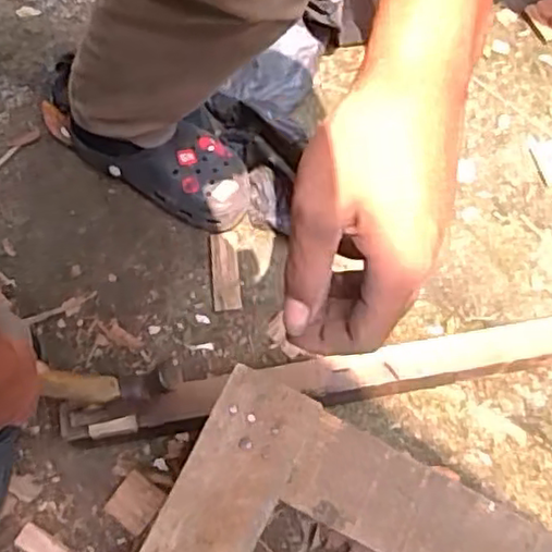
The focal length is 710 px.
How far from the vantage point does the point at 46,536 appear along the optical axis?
78.3cm

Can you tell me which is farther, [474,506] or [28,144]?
[28,144]

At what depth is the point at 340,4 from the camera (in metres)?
0.867

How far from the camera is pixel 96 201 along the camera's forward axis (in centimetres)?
91.1

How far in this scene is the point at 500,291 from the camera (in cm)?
89.4

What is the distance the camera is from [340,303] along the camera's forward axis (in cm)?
35.2

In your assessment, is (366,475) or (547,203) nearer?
(366,475)

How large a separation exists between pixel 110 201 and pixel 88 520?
15.46 inches

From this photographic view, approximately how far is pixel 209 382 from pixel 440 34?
0.622 m

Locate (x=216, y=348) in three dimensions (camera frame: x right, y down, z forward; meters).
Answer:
(-0.073, 0.089, 0.856)

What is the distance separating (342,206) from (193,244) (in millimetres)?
610

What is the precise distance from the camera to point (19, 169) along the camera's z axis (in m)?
0.926

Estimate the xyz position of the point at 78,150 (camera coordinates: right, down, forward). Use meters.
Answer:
(-0.261, -0.165, 0.932)

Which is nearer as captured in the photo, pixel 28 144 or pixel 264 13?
pixel 264 13

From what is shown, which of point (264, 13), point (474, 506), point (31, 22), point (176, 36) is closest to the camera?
point (474, 506)

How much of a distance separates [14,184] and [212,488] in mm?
644

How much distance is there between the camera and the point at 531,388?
866 millimetres

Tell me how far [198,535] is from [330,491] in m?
0.083

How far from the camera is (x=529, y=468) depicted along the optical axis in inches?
32.90

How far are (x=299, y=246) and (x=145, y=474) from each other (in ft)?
1.875

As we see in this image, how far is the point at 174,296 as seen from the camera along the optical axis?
0.872 metres

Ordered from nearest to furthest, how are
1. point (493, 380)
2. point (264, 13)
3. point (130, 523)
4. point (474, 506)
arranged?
point (474, 506)
point (264, 13)
point (130, 523)
point (493, 380)

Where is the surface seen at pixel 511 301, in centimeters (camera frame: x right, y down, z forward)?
(29.2, 3.2, 89.1)
